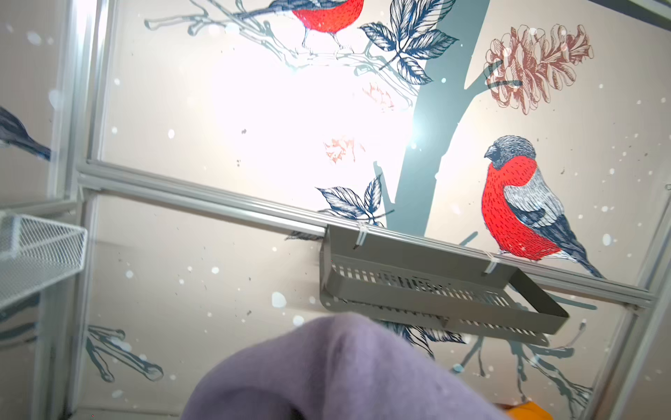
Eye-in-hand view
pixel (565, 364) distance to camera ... 604mm
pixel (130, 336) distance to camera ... 448mm
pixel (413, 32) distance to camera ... 448mm
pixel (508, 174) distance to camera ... 514mm
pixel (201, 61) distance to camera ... 397mm
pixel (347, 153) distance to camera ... 463mm
